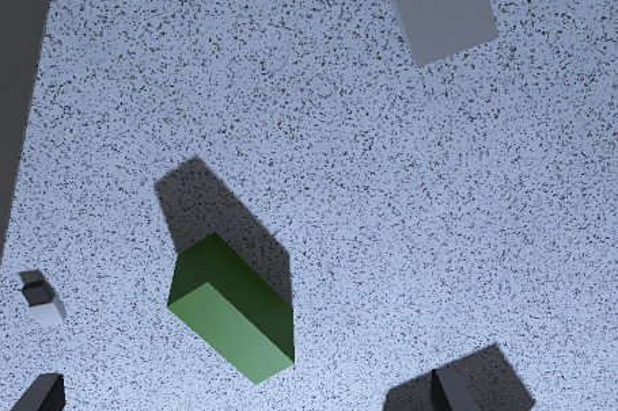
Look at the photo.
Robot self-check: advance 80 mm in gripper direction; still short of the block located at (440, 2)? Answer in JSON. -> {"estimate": true}
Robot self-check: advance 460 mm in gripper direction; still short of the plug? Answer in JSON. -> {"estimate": false}
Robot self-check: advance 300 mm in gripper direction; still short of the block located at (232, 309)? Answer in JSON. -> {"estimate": false}
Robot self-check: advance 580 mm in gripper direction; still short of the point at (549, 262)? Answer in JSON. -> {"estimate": false}
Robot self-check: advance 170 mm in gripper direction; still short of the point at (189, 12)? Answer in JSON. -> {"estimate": true}
